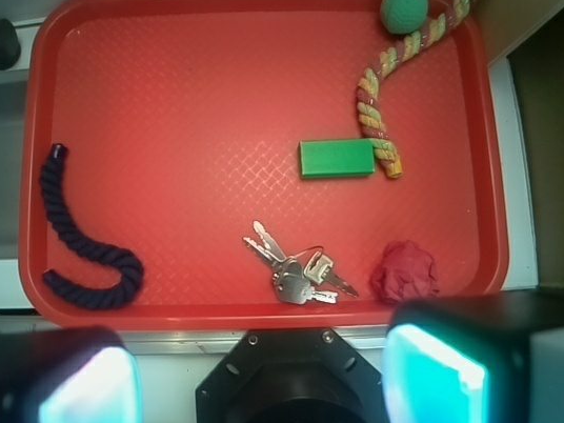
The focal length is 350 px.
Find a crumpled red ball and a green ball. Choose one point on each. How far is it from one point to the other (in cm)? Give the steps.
Crumpled red ball: at (403, 272), depth ≈ 26.1 cm
Green ball: at (403, 8), depth ≈ 28.6 cm
Offset in the image plane ≈ 22.3 cm
Depth offset = 28.6 − 26.1 = 2.5 cm
Total distance = √(offset in the image plane² + depth offset²) = √(22.3² + 2.5²) = 22.4 cm
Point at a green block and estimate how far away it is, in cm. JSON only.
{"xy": [337, 159], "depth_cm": 29.3}
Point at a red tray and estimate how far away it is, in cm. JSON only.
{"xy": [176, 127], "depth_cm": 30.4}
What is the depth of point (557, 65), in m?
0.262
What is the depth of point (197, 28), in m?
0.312
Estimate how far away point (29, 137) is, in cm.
28.5
